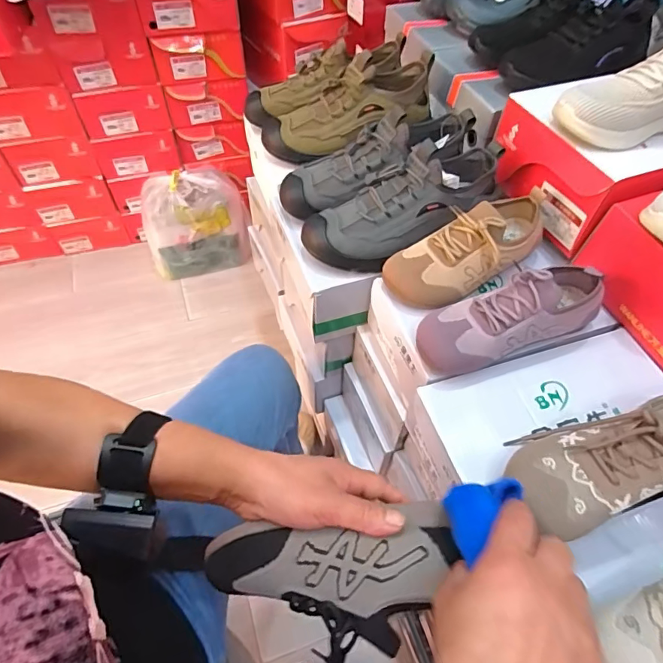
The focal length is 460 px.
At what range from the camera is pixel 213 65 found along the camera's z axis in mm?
1098

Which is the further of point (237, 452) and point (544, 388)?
point (544, 388)

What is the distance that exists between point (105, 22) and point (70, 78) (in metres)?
0.157

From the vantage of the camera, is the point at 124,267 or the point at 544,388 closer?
the point at 544,388

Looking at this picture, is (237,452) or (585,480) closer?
(237,452)

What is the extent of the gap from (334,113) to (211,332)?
736mm

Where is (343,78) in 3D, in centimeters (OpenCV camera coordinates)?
(1.7, -37.1, 67.1)

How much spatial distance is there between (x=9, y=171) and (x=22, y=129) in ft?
0.422

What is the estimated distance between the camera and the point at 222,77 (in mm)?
1125

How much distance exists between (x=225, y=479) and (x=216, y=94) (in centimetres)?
111.2

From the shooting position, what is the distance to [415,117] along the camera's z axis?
707 mm

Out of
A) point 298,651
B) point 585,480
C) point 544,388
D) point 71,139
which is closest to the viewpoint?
point 585,480

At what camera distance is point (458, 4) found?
2.517 feet

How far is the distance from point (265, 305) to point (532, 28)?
853 mm

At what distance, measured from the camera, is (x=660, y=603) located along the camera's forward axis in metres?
0.369

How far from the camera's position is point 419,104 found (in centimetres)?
70.0

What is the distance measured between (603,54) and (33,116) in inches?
46.74

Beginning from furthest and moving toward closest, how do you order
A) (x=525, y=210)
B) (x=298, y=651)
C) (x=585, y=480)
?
(x=298, y=651) > (x=525, y=210) > (x=585, y=480)

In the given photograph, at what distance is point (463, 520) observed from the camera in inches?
11.88

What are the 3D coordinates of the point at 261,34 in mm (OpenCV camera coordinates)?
(-175, -739, 1139)

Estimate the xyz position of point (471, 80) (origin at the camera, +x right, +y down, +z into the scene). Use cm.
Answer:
(21.3, -38.1, 69.5)

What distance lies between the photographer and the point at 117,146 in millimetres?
1192

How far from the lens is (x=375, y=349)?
647mm
